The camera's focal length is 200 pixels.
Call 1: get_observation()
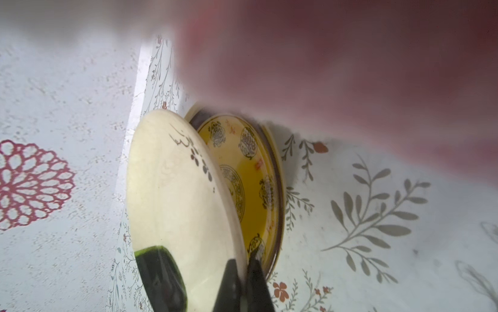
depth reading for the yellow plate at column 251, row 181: 15.8cm
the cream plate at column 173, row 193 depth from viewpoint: 16.5cm
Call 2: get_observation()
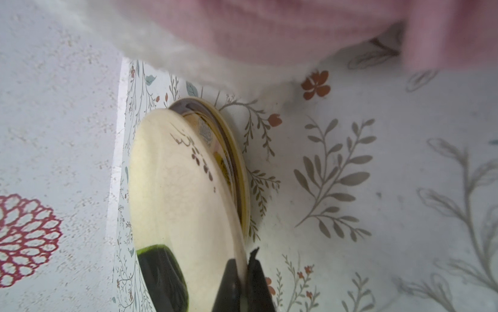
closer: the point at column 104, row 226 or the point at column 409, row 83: the point at column 409, row 83
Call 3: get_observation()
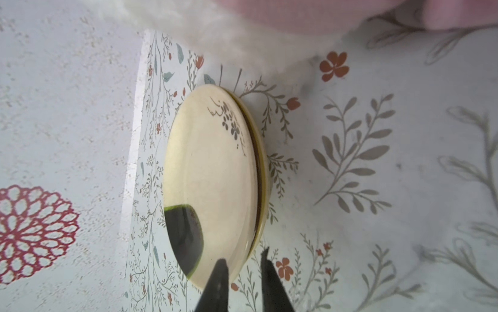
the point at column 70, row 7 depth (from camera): 28.4cm
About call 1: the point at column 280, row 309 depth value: 15.7cm
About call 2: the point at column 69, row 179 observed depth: 34.9cm
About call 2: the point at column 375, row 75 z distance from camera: 9.5cm
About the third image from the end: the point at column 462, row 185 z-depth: 9.1cm
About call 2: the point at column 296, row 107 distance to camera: 12.2cm
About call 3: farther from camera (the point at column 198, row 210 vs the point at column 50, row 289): the point at column 50, row 289
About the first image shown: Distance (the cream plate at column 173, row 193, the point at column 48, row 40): 28.8cm
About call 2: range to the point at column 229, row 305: 6.7cm
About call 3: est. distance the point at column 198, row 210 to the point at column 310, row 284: 11.1cm
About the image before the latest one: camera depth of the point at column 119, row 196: 36.6cm
